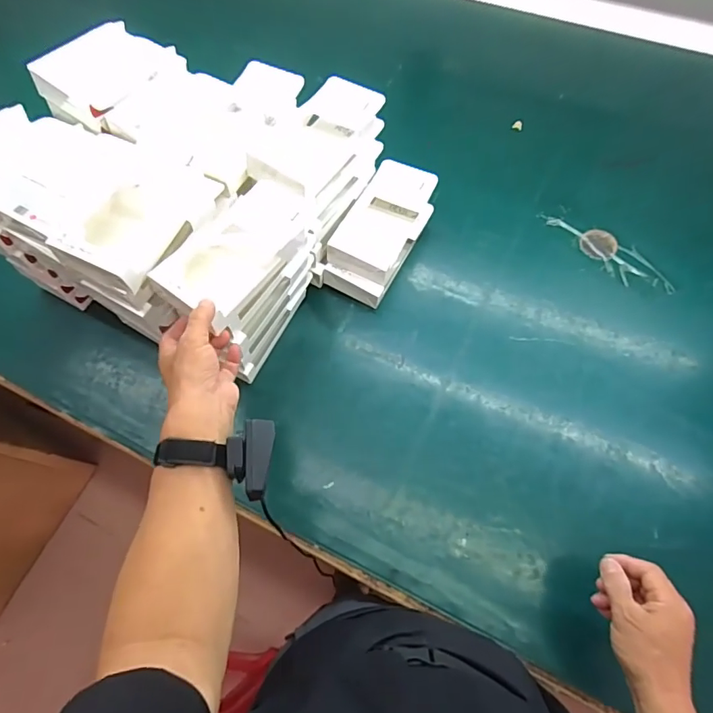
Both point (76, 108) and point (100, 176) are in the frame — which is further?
point (76, 108)

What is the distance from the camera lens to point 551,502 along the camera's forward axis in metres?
0.620

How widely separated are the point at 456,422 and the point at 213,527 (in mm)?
371

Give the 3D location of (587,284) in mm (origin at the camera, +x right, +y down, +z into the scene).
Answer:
(358, -111, 735)

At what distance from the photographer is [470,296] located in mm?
741

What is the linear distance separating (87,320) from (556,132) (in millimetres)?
890

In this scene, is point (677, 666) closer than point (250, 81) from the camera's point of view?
Yes

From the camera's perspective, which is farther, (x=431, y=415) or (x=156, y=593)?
(x=431, y=415)

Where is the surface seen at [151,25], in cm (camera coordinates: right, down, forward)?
(-45.4, -73.2, 105.0)

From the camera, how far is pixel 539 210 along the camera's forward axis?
793mm

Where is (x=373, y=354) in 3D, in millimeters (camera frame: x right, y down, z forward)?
(26, -3, 714)

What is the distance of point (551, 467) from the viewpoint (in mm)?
632

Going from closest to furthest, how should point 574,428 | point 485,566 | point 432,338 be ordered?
1. point 485,566
2. point 574,428
3. point 432,338

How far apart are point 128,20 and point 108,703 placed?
124.0 centimetres

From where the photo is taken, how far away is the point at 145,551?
38.1cm

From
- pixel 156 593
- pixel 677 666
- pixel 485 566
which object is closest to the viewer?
pixel 156 593

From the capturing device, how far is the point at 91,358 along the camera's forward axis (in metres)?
0.717

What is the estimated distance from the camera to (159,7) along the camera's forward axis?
1036 mm

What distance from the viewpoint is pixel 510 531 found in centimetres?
60.1

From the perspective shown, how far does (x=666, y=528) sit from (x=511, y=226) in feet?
1.595

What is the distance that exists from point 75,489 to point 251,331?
1091 millimetres

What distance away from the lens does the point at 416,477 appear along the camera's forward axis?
0.640m

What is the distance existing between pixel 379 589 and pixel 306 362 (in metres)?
0.323
